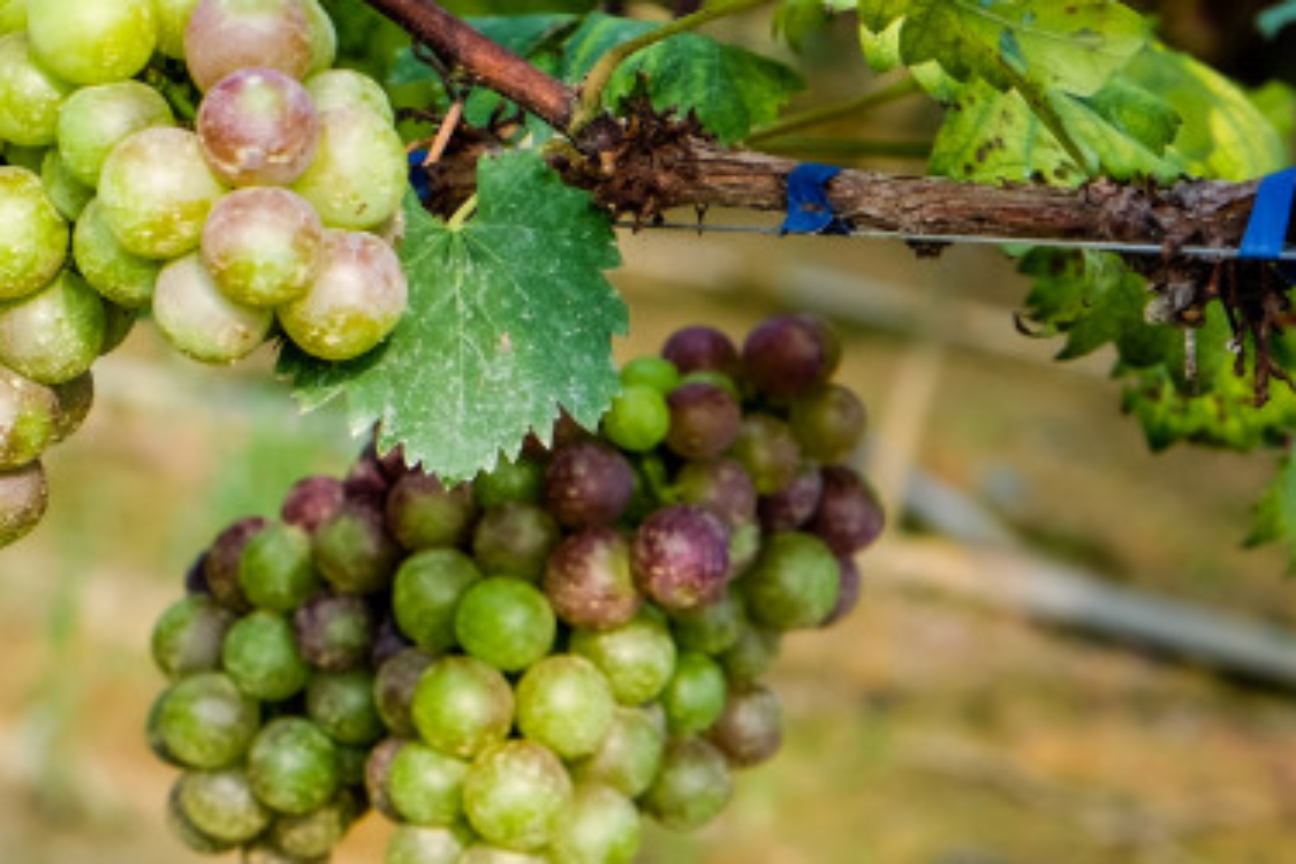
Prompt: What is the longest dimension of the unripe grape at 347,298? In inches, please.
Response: Somewhere around 0.9 inches.

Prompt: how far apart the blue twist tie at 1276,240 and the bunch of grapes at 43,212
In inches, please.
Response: I get 8.0 inches.

